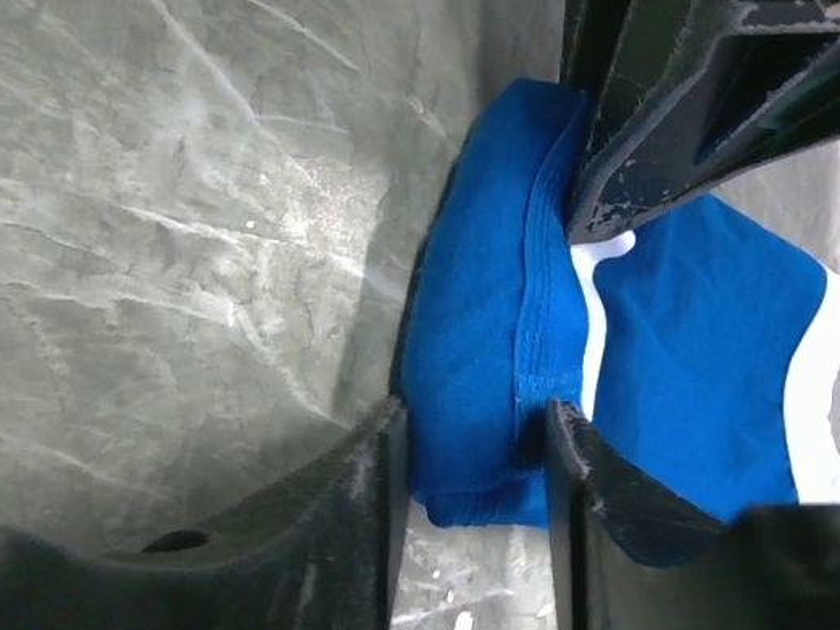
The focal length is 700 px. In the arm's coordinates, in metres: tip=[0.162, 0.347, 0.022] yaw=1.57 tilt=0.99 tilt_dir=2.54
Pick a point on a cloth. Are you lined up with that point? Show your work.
Cloth: at (676, 324)
Where the gripper would land if it went straight down: (479, 416)
Error right in the picture ≈ 0.067 m
Error up in the picture ≈ 0.015 m
Picture right, in the arm's axes = (cos(yaw), sin(yaw)) = (cos(1.57), sin(1.57)) = (0.001, 1.000)
Picture up, in the arm's axes = (-sin(yaw), cos(yaw)) = (-1.000, 0.001)
Move = error right × picture right + error up × picture up = 0.067 × (0.001, 1.000) + 0.015 × (-1.000, 0.001) = (-0.015, 0.067) m
Goal = tip + move = (0.162, 0.347) + (-0.015, 0.067) = (0.147, 0.414) m
Distance to move = √((-0.015)² + 0.067²) = 0.069 m
Lined up (within 0.02 m)? 0.069 ≥ 0.02, so no
